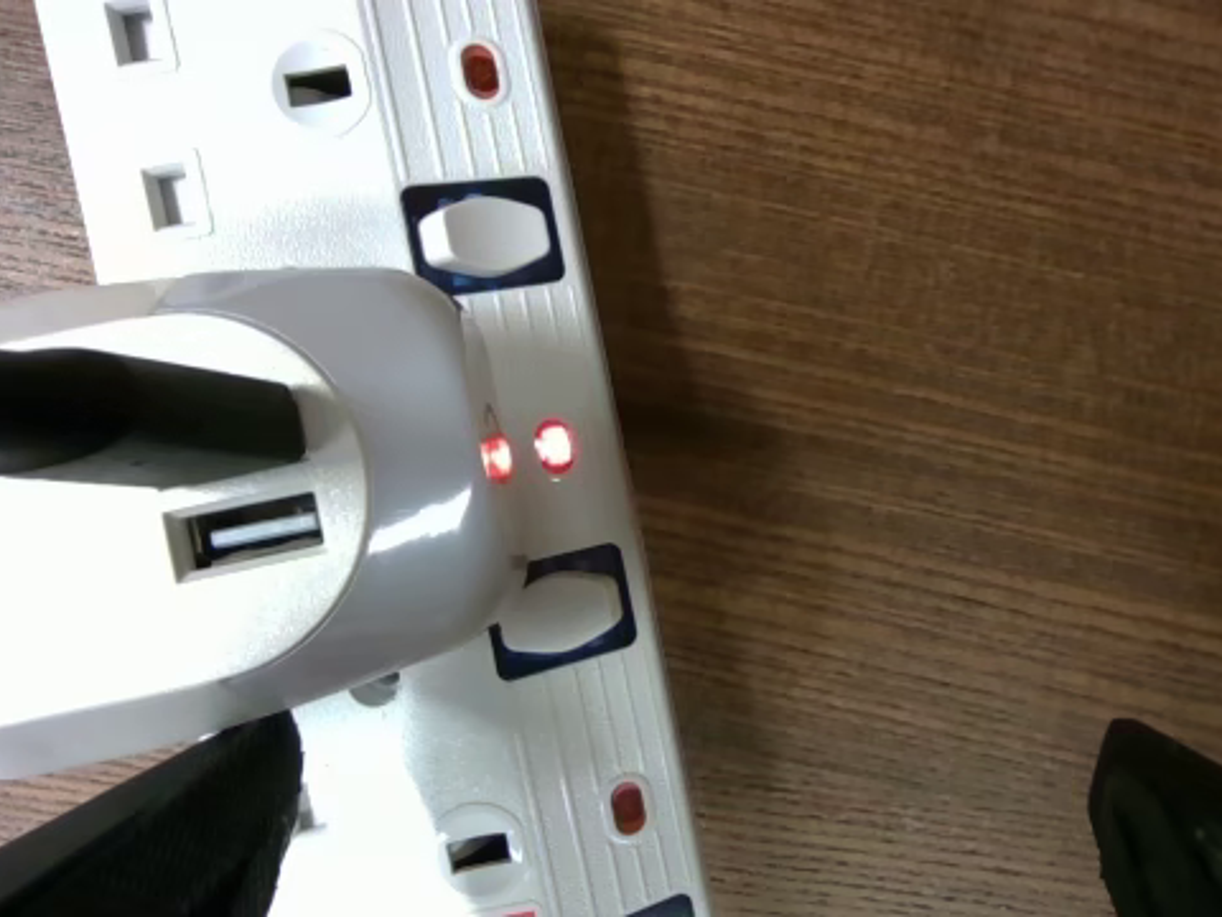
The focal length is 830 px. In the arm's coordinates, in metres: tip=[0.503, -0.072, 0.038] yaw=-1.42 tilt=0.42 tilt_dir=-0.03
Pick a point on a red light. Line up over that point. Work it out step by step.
Red light: pixel (556, 441)
Going straight down, the gripper lands at: (682, 691)
Gap right in the image ≈ -0.019 m
Gap up in the image ≈ 0.036 m
Image right, in the arm's axes = (cos(yaw), sin(yaw)) = (cos(-1.42), sin(-1.42)) = (0.150, -0.989)
Image up, in the arm's axes = (-sin(yaw), cos(yaw)) = (0.989, 0.150)
Move = gap right × image right + gap up × image up = -0.019 × (0.150, -0.989) + 0.036 × (0.989, 0.150) = (0.033, 0.024) m
Goal = tip + move = (0.503, -0.072) + (0.033, 0.024) = (0.536, -0.048) m
Distance to move = √(0.033² + 0.024²) = 0.041 m
Lined up before moving (within 0.02 m)? 0.041 ≥ 0.02, so no
